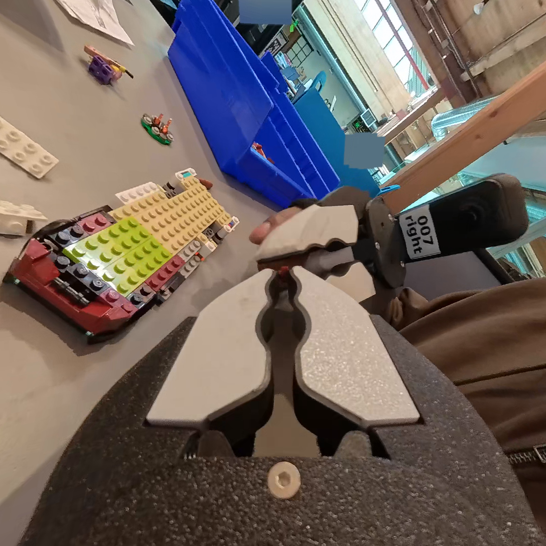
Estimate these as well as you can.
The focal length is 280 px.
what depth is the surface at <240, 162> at 0.359 meters
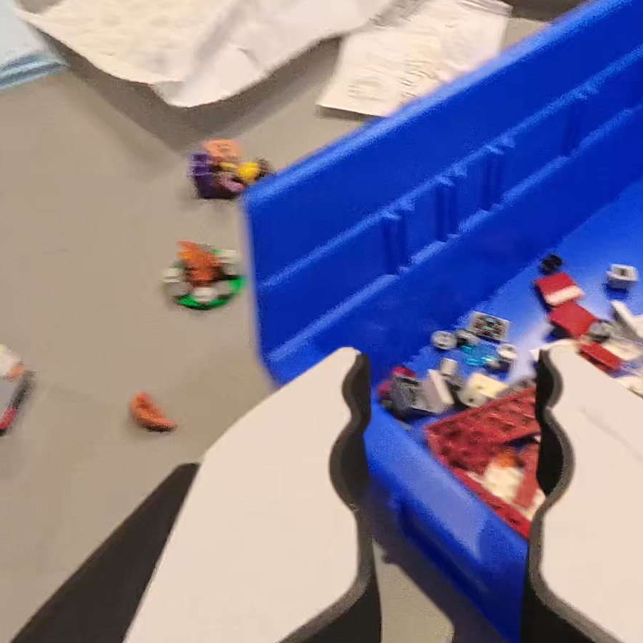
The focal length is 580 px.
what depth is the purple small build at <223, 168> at 0.306 meters
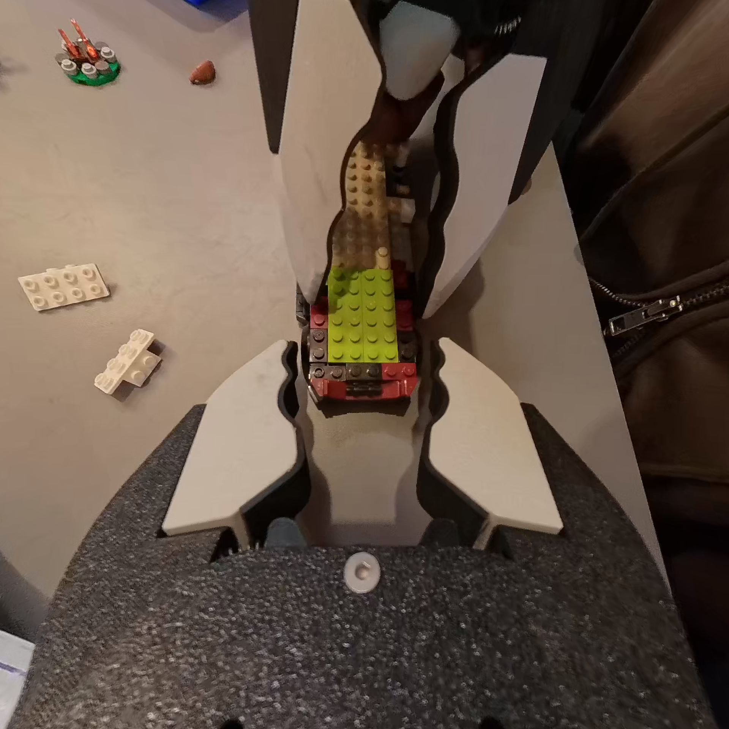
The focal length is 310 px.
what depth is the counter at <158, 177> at 0.180 meters
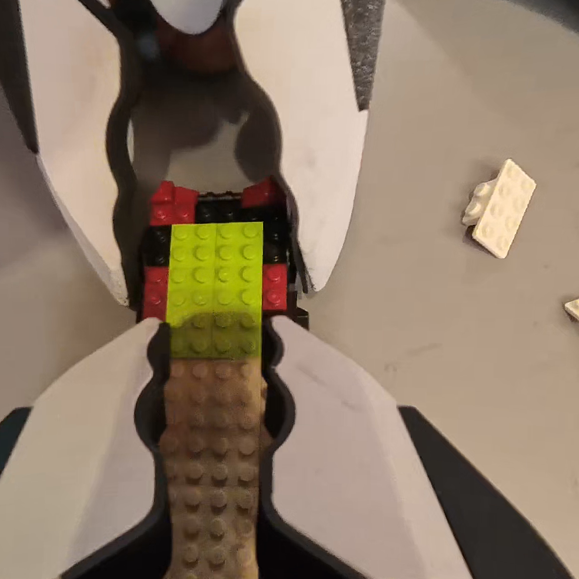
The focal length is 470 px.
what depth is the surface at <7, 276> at 0.187 meters
